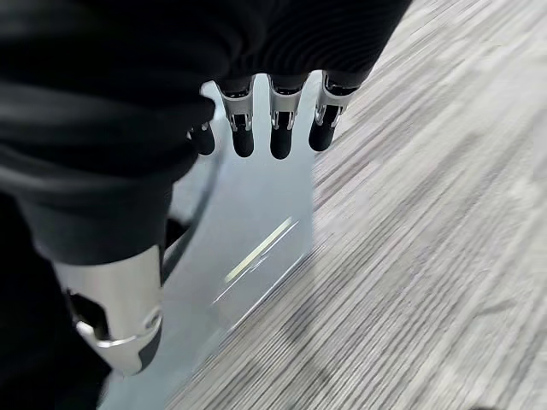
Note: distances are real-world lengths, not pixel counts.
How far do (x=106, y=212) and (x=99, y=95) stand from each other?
0.079 ft

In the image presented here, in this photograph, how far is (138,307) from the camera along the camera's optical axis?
7.6 centimetres

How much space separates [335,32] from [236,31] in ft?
0.103

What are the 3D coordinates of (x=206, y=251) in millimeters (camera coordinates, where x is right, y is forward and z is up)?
(-49, 241, -30)

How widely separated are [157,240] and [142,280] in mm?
11

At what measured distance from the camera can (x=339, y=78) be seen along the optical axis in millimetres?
100

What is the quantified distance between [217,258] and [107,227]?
0.200 m

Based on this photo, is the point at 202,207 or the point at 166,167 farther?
the point at 202,207

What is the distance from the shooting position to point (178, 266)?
0.226 metres

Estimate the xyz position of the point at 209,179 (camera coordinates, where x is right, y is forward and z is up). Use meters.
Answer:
(-0.039, 0.207, 0.029)

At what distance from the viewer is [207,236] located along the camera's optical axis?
0.233 meters

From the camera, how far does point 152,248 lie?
0.072 m

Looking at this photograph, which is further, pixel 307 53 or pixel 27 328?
pixel 27 328

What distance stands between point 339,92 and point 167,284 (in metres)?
0.192

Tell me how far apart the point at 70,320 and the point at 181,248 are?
8.9 centimetres

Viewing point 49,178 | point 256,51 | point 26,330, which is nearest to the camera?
point 49,178

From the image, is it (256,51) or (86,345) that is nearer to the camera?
(256,51)

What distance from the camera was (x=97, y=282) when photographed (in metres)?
0.067

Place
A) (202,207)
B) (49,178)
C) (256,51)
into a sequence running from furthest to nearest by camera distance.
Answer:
(202,207)
(256,51)
(49,178)

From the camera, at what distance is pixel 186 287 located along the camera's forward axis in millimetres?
246

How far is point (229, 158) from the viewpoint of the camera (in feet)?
0.689

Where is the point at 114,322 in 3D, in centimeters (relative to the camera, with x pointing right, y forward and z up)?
(-4.0, 7.4, -2.8)

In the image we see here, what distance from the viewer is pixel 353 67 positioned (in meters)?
0.092
